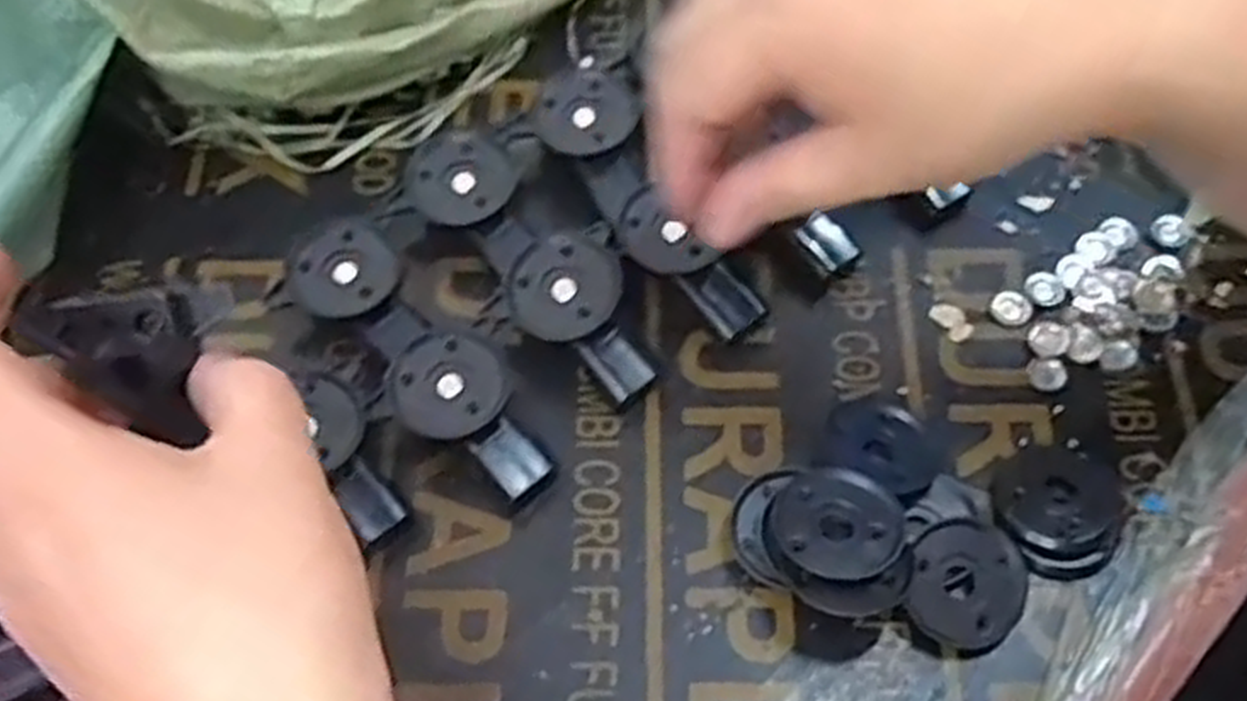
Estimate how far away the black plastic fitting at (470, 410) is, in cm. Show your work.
Edges: (406, 346), (547, 486)
True size ~ 7.2 cm
Size in the image = sqrt((547 - 406)**2 + (486 - 346)**2) = 199 px
Focal length ~ 1060 px
Distance = focal length * true size / size in the image = 1060 * 7.2 / 199 = 38.4 cm
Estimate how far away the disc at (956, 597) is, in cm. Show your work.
Edges: (964, 521), (964, 657)
True size ~ 4.6 cm
Size in the image = 657 - 521 = 136 px
Distance = focal length * true size / size in the image = 1060 * 4.6 / 136 = 35.9 cm
